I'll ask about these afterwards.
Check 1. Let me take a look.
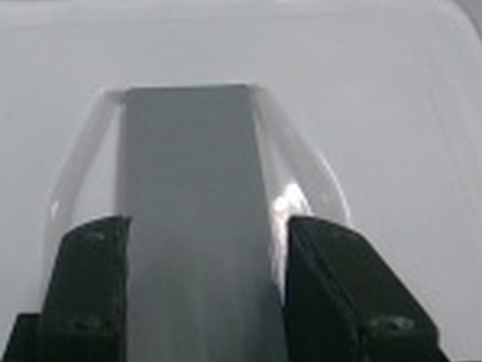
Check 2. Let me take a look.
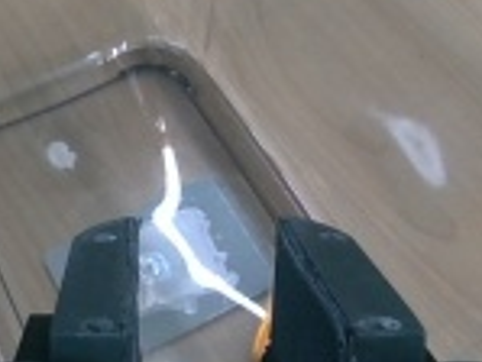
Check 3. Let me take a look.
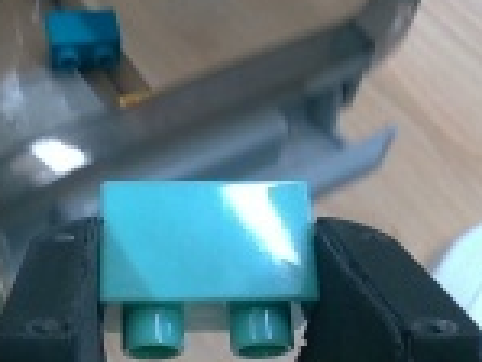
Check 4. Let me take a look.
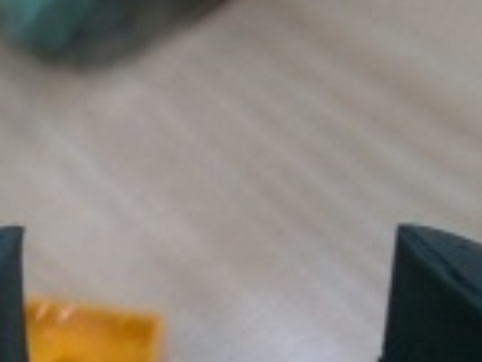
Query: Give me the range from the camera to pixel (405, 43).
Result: ~7.7 inches.
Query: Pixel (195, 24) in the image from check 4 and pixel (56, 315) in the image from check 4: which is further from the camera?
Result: Pixel (195, 24) in the image from check 4.
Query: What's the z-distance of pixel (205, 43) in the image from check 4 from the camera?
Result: ~7.7 inches.
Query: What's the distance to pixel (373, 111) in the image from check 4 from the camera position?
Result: ~7.2 inches.
